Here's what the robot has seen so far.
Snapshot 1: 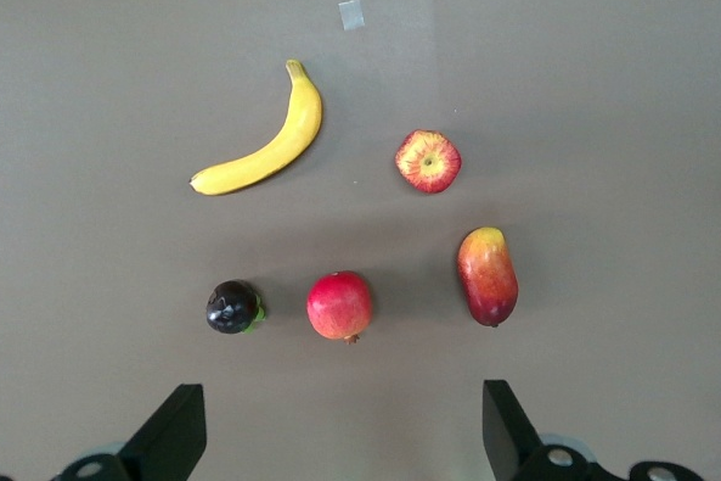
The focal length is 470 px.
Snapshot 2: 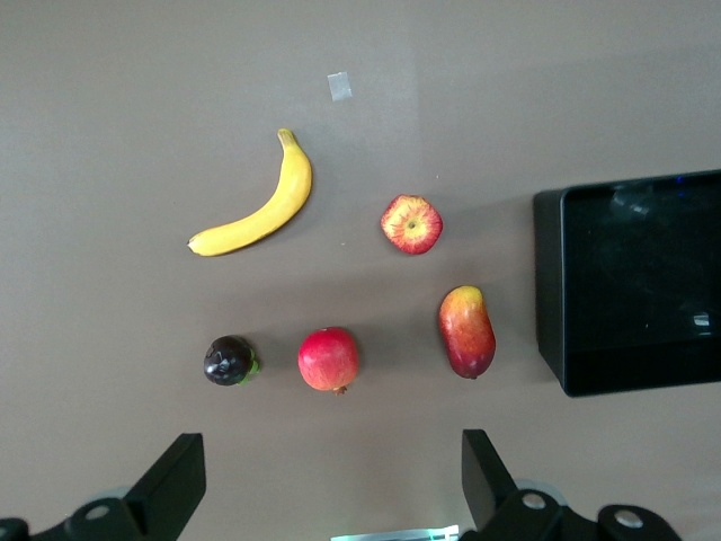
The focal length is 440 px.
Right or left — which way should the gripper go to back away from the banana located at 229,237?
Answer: Right
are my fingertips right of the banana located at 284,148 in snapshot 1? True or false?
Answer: True
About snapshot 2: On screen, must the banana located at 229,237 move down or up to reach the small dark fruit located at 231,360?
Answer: Down
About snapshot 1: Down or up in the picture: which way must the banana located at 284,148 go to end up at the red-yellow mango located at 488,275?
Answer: Down
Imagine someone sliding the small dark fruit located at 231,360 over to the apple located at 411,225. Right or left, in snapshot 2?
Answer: Right
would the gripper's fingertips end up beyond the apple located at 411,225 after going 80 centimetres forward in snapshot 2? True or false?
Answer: True
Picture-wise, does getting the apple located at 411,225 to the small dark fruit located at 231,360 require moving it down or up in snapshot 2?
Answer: Down
